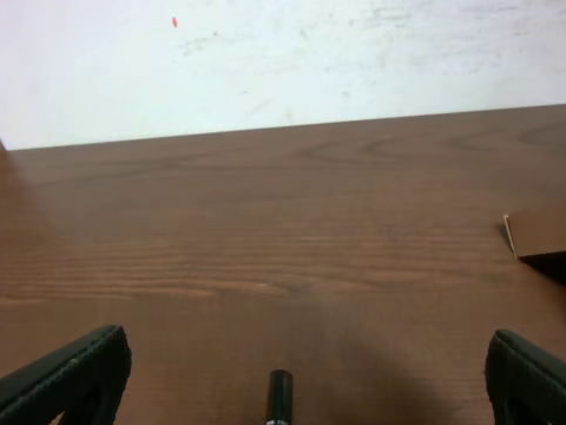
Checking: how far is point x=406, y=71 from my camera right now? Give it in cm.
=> 53 cm
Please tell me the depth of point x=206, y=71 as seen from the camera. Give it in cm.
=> 56 cm
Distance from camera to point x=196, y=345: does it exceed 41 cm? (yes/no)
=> no
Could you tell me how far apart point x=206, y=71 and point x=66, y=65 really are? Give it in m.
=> 0.21 m
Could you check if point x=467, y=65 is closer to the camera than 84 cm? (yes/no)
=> yes
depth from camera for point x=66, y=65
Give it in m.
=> 0.58 m
